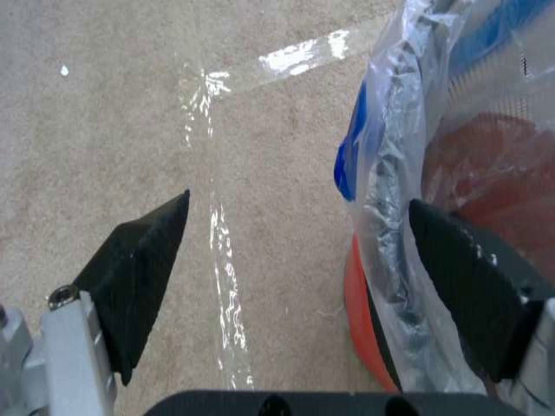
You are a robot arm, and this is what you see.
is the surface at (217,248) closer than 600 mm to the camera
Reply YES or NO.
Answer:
YES
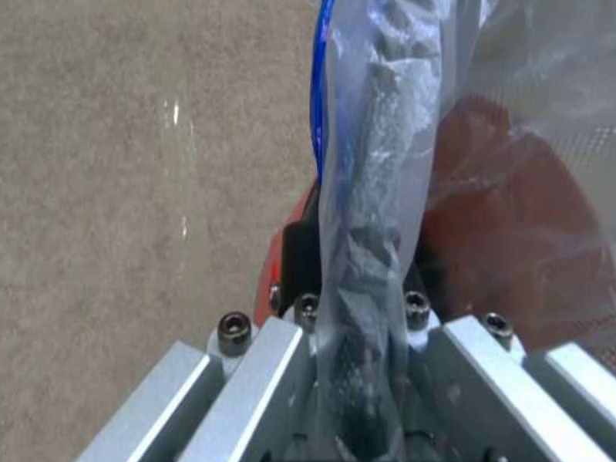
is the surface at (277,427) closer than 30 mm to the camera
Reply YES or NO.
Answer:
NO
